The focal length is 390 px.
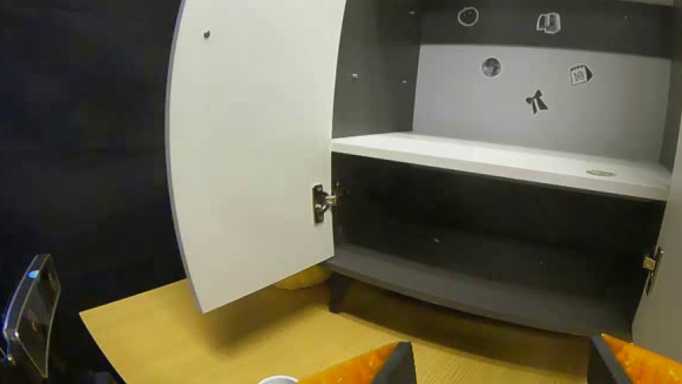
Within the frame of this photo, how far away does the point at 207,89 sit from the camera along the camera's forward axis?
397mm

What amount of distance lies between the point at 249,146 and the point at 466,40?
482 mm

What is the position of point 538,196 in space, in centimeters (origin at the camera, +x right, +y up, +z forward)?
(38.4, -1.3, 66.3)

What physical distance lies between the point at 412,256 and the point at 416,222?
0.574 ft

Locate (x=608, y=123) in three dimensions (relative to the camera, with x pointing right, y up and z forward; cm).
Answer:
(45.1, 13.7, 51.6)

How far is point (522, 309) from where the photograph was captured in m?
0.480

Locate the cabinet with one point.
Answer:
[502,157]

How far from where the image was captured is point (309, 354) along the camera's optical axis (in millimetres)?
601

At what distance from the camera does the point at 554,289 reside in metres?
0.516

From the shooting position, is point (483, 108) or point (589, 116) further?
point (483, 108)

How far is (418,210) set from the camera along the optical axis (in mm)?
852

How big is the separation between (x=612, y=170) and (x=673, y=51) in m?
0.291

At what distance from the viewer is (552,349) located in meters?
0.505

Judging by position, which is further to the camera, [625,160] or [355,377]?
[625,160]

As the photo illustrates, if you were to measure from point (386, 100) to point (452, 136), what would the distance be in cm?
16.2

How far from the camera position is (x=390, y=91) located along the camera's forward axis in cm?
68.4

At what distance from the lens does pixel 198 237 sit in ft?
1.420
